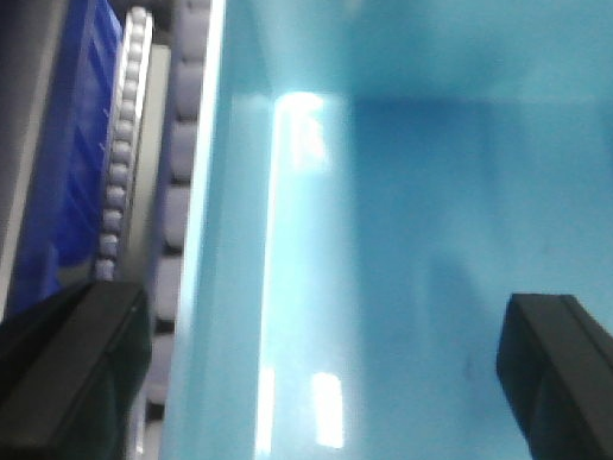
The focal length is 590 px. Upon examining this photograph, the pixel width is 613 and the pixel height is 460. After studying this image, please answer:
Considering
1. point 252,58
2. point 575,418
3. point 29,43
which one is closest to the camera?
point 575,418

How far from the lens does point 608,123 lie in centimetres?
28.2

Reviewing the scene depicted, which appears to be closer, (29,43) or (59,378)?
(59,378)

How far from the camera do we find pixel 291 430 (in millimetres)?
241

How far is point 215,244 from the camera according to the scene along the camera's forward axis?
0.165 metres

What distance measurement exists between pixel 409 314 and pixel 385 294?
0.013 m

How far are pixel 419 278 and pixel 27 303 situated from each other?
175 millimetres

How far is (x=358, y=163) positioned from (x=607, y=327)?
12.9 cm

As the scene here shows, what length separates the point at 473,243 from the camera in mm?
261

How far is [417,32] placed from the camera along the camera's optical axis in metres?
0.239

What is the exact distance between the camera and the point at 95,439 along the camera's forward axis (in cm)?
9.4

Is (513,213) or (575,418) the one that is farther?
(513,213)

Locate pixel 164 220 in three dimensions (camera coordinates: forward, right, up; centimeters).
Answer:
(28.0, -6.7, 0.5)

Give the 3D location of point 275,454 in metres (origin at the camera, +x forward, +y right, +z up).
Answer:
(0.238, -0.012, -0.089)

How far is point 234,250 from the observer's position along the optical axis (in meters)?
0.190

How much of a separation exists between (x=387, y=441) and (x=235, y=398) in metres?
0.075

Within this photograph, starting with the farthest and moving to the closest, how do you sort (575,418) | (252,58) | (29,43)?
(29,43) > (252,58) > (575,418)

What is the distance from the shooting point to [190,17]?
0.328 meters

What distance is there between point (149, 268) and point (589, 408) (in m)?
0.225

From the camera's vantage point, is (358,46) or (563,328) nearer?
(563,328)

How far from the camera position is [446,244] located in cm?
26.1

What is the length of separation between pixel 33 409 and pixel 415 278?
0.193 metres

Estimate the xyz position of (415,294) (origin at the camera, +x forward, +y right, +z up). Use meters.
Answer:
(0.254, 0.047, -0.028)
